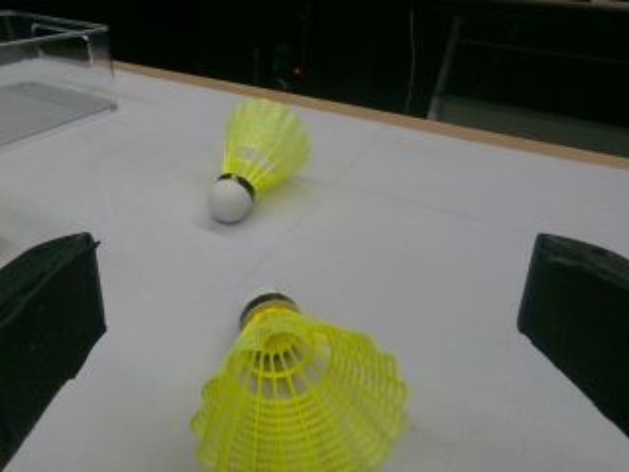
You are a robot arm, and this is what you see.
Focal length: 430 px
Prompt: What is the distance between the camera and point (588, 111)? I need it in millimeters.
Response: The depth is 1487 mm.

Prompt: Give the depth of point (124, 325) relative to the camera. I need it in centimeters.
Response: Depth: 19.0 cm.

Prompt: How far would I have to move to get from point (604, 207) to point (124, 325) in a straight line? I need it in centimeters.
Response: 34.0 cm

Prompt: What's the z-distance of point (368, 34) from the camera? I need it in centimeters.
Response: 156.1 cm from the camera.

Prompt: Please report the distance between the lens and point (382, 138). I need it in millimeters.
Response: It's about 408 mm away.

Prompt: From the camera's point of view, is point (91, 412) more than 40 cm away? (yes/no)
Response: No.

